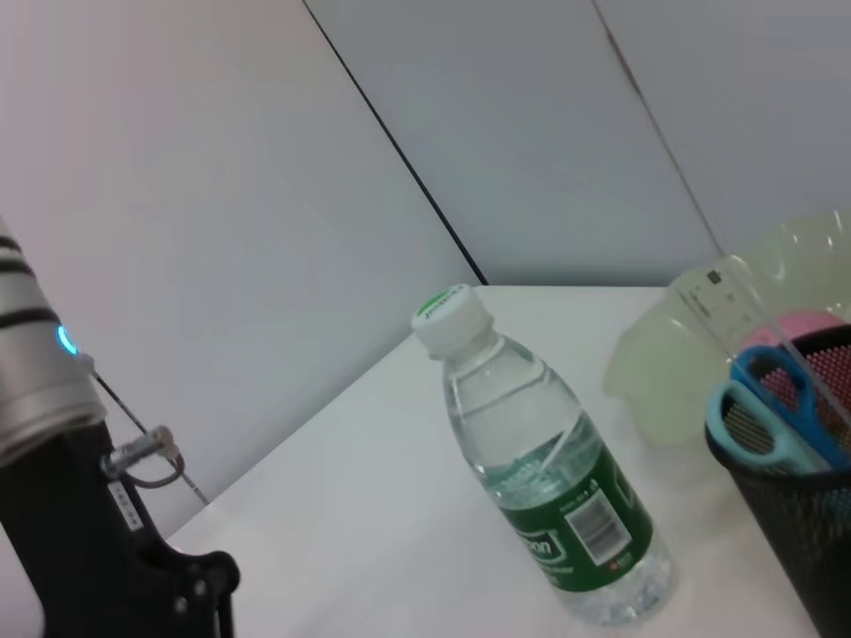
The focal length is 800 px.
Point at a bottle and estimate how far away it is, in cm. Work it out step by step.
Location: (545, 489)
Edges: (486, 492), (592, 421)
Apparent size = sqrt((592 - 486)**2 + (492 - 421)**2) = 128 px
Physical size ~ 5.8 cm
Distance from the camera = focal length * physical size / apparent size = 800 * 5.8 / 128 = 36.2 cm
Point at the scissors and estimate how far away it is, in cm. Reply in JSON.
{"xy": [771, 406], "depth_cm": 30.0}
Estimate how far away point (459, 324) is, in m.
0.34
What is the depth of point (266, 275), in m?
0.85
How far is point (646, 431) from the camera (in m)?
0.41
